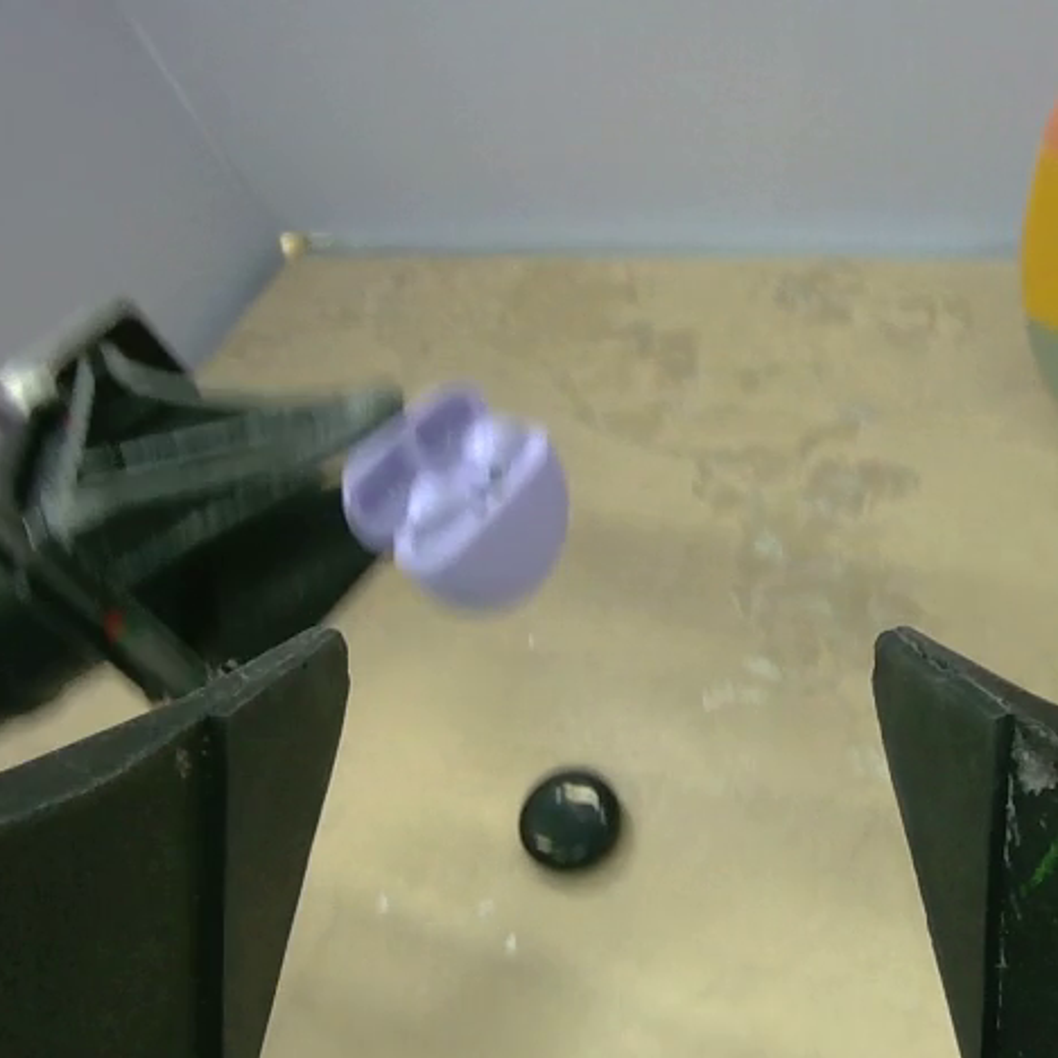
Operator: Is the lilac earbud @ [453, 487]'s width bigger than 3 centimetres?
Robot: yes
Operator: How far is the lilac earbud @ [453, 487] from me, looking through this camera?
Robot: 20.9 centimetres
